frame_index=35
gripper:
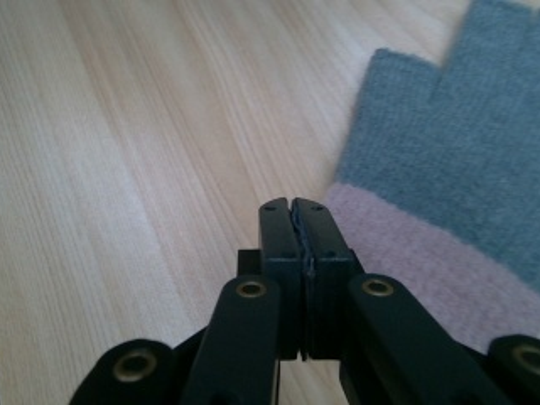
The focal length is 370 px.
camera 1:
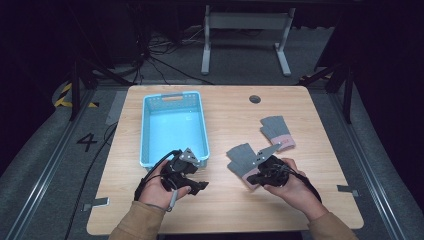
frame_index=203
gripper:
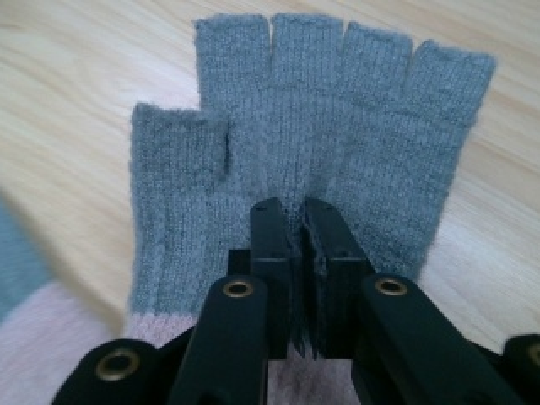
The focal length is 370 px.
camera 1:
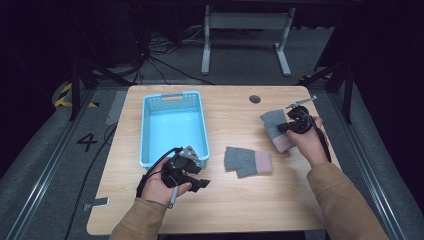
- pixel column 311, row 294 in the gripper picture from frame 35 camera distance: 8 cm
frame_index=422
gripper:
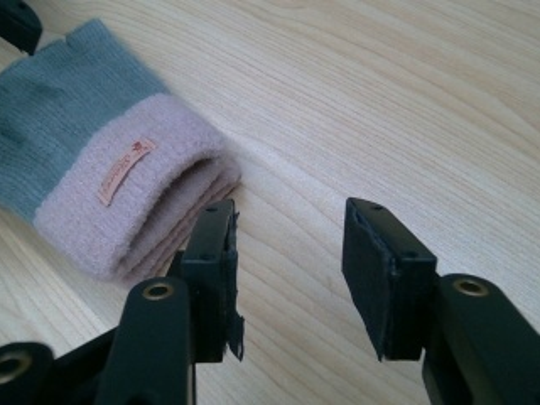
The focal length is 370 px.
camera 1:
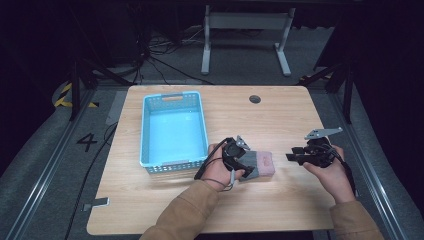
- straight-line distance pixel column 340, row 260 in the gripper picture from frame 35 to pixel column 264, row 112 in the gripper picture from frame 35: 10 cm
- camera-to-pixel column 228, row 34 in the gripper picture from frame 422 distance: 23 cm
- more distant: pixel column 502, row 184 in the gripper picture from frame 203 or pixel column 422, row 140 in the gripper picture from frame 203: pixel column 502, row 184 in the gripper picture from frame 203
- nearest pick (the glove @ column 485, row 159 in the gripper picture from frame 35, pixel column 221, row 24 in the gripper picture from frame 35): the glove @ column 485, row 159 in the gripper picture from frame 35
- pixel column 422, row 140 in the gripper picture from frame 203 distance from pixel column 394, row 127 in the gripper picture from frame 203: 1 cm
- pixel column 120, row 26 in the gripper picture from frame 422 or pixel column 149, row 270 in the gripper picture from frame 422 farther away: pixel column 120, row 26 in the gripper picture from frame 422
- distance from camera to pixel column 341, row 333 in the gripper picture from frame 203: 7 cm
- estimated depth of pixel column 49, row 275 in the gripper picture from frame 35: 15 cm
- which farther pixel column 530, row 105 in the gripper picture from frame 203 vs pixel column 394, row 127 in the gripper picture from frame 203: pixel column 530, row 105 in the gripper picture from frame 203
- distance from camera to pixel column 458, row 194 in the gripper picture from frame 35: 14 cm
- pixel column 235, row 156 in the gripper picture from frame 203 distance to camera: 12 cm
